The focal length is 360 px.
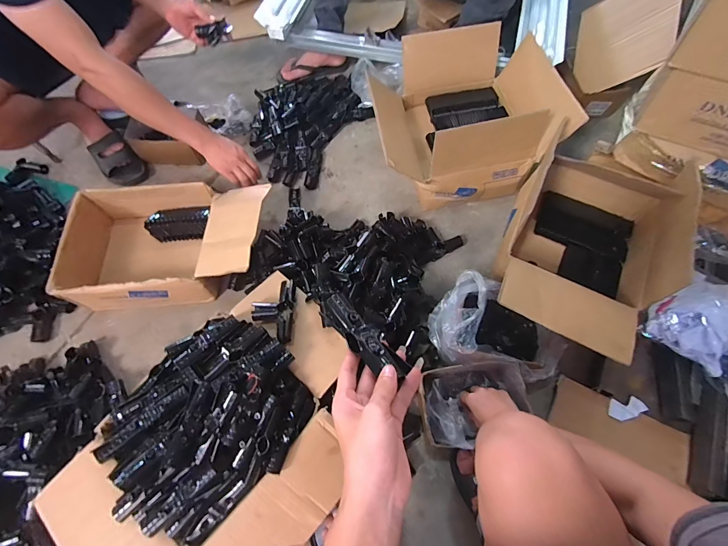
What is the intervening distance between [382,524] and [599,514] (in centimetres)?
23.1

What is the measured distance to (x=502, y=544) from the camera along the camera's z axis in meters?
0.391

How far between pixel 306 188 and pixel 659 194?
2.816ft

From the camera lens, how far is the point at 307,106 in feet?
3.565

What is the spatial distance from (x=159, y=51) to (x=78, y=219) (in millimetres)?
711

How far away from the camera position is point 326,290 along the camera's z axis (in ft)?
2.373

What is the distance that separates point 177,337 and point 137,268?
0.216 m

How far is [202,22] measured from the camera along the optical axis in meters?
0.893

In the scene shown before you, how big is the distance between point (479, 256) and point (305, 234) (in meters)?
0.444

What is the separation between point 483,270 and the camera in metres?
0.908

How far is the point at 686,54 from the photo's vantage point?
23.84 inches

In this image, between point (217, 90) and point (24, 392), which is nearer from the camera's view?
point (24, 392)

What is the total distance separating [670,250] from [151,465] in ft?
3.282

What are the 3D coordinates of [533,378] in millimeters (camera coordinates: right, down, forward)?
(348, 217, 730)

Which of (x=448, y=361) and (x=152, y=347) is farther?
(x=152, y=347)

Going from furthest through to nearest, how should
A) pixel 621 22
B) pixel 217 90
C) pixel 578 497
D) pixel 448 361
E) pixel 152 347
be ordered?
1. pixel 217 90
2. pixel 621 22
3. pixel 152 347
4. pixel 448 361
5. pixel 578 497

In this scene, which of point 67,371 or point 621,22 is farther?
point 621,22

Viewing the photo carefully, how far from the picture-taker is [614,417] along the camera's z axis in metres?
0.769

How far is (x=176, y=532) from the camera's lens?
57.6 cm

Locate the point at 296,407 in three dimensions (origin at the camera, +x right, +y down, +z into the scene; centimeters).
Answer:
(-12.2, 24.1, 63.8)

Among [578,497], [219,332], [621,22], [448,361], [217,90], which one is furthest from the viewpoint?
[217,90]

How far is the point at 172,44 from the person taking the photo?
1.215 meters

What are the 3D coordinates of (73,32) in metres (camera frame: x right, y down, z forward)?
(-0.577, -0.478, 0.706)
